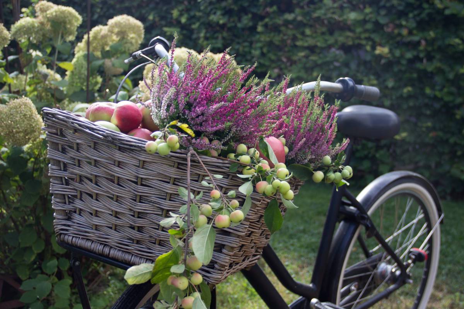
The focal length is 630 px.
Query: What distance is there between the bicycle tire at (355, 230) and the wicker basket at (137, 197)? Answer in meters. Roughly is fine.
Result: 0.9 meters
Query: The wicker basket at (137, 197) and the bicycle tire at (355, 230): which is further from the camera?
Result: The bicycle tire
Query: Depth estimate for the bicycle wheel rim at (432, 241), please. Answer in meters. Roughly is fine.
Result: 2.3 meters
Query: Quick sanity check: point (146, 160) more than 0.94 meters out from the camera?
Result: Yep
